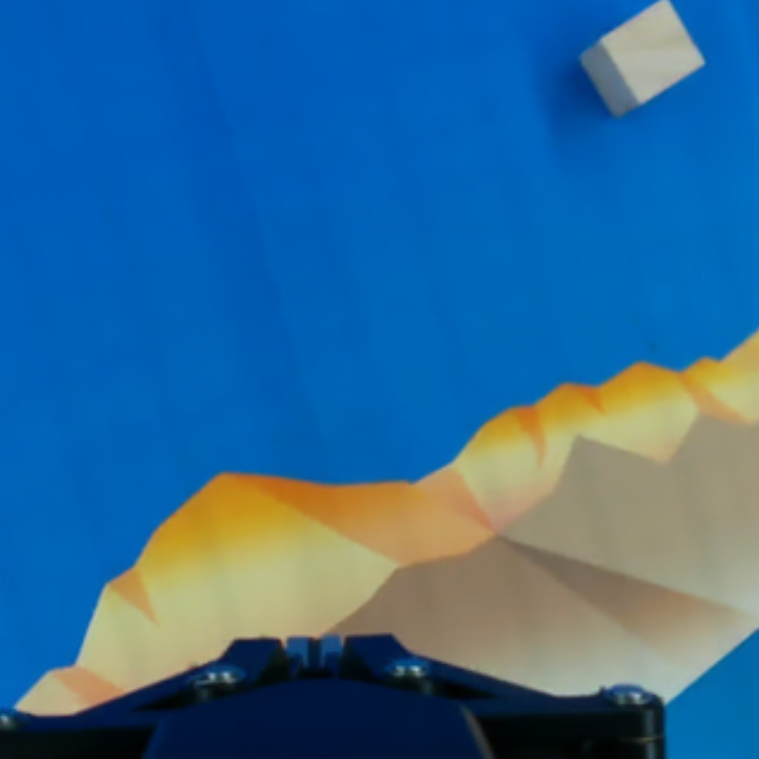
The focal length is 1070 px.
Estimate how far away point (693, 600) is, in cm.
45.9
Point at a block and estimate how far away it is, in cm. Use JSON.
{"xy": [643, 56], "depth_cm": 42.3}
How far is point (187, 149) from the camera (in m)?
0.442
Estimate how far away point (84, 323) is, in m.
0.443
